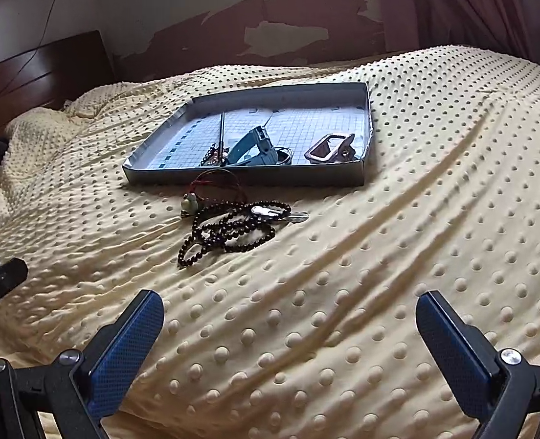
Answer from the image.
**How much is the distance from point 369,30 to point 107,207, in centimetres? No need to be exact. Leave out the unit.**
114

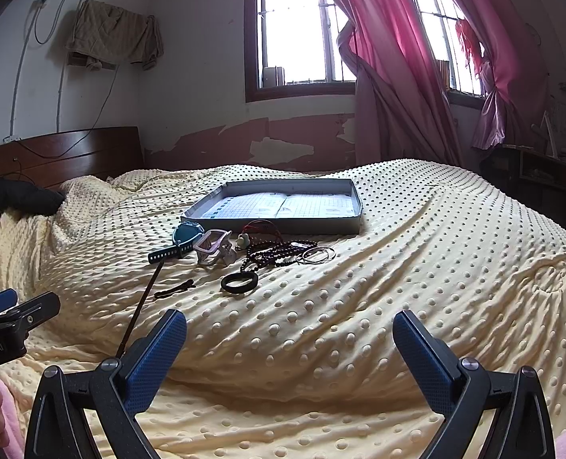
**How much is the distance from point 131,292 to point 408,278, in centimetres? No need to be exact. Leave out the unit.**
36

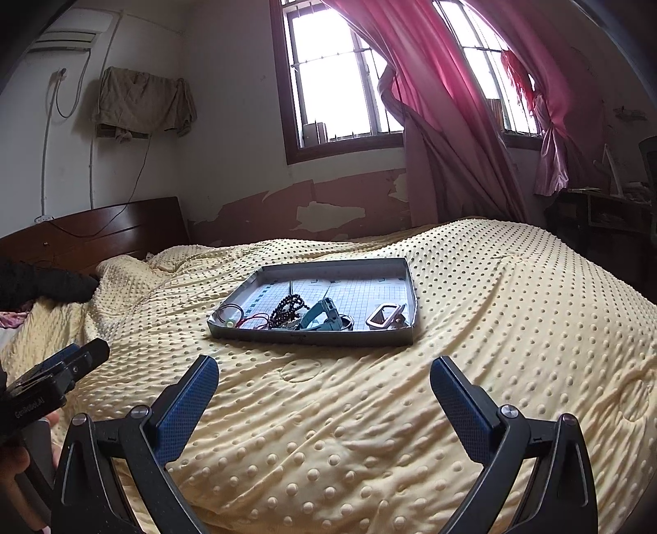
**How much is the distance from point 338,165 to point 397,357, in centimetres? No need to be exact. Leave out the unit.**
116

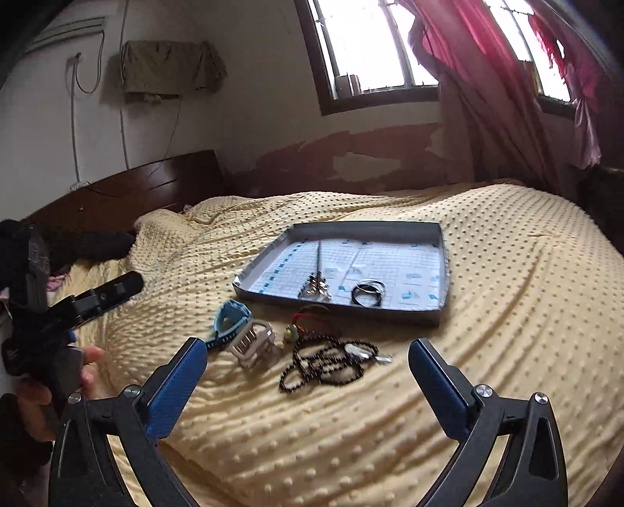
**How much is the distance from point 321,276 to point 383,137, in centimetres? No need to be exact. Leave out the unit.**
97

